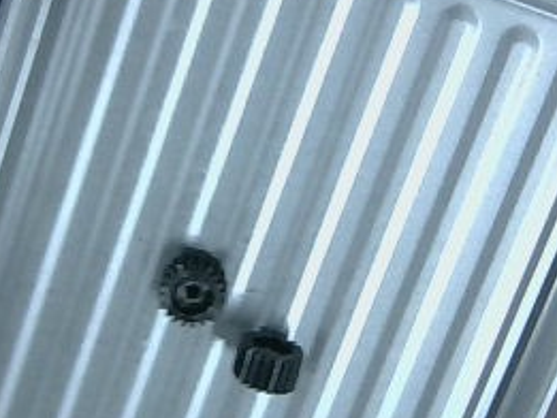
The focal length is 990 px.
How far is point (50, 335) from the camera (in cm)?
31.6
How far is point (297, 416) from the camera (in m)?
0.324
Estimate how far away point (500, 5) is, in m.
0.296
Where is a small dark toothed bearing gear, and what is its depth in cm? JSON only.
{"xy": [191, 278], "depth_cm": 30.2}
